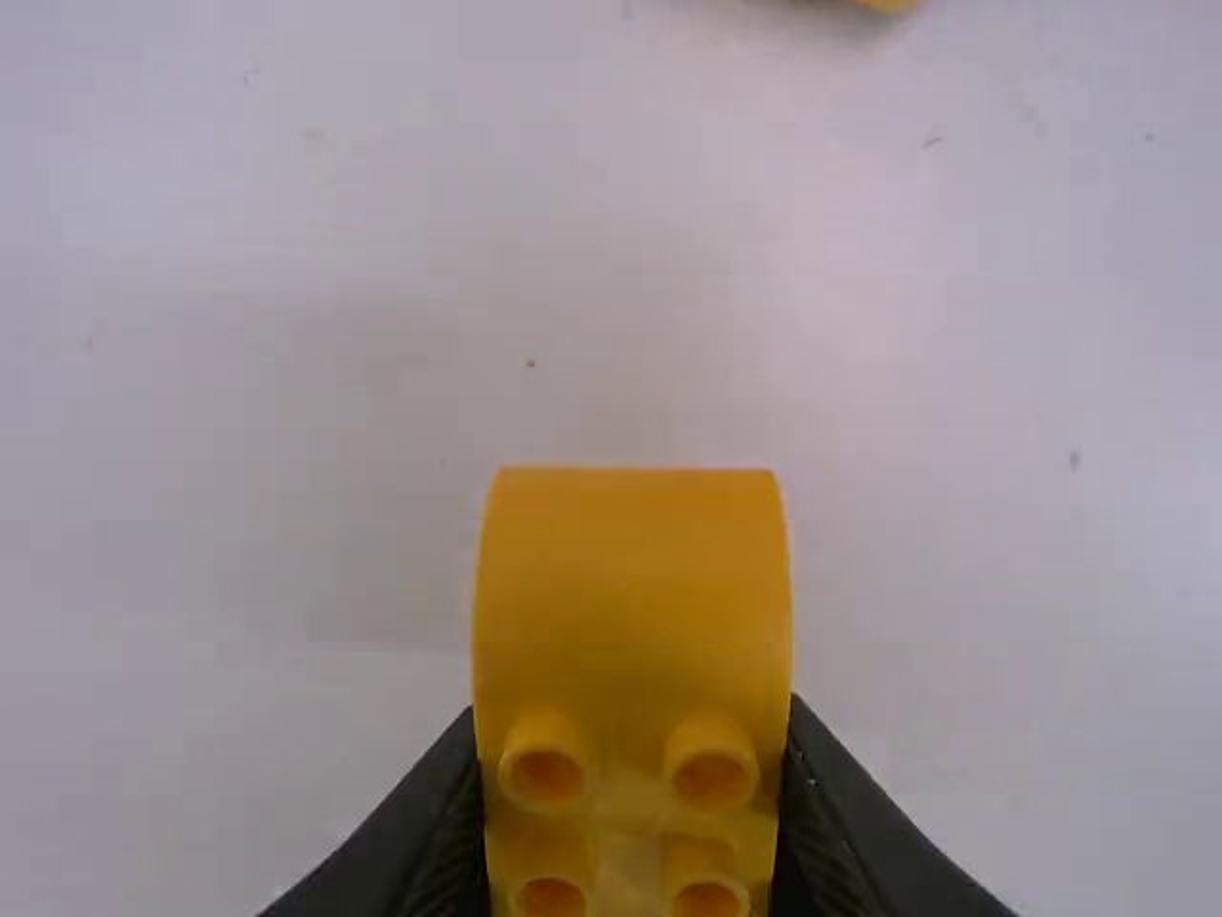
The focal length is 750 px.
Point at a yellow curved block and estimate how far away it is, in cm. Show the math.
Position in the image: (634, 648)
Edge pixels: (474, 692), (789, 692)
Size in the image = 789 - 474 = 315 px
True size ≈ 3.2 cm
Depth = focal length × true size / size in the image = 750 × 3.2 / 315 = 7.6 cm
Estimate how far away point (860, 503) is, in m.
0.140
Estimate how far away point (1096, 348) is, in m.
0.131
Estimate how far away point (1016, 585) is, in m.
0.142
